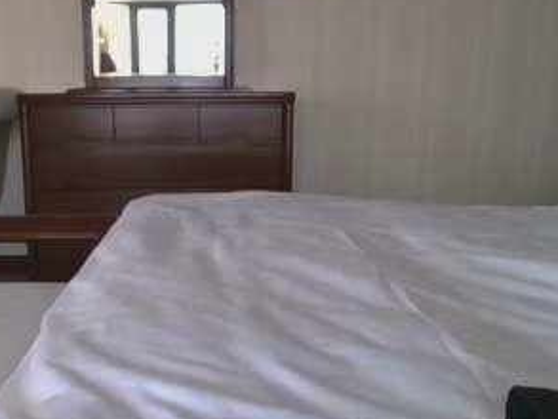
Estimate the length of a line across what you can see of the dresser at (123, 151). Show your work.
Actual span ~ 113.4 cm
Endpoints: (23, 151), (290, 151)
Apparent span = 290 - 23 = 267 px
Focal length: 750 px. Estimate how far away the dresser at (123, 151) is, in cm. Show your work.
Distance from the camera = focal length * actual span / apparent span = 750 * 113.4 / 267 = 318.5 cm
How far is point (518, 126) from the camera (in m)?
3.656
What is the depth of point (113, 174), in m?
3.220
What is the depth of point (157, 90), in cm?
324.5
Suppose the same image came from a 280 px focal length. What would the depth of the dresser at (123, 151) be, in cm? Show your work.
Distance from the camera = focal length * actual span / apparent span = 280 * 113.4 / 267 = 118.9 cm
